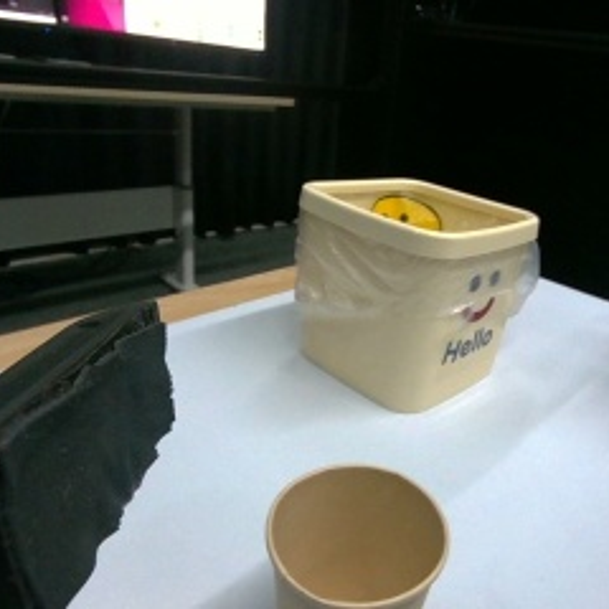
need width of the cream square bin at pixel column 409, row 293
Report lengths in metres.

About 0.196 m

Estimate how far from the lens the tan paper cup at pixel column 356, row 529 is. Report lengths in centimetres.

About 26.6 cm

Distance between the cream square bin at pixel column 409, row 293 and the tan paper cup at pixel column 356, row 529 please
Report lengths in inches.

About 7.1 in

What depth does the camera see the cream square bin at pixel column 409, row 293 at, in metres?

About 0.399 m

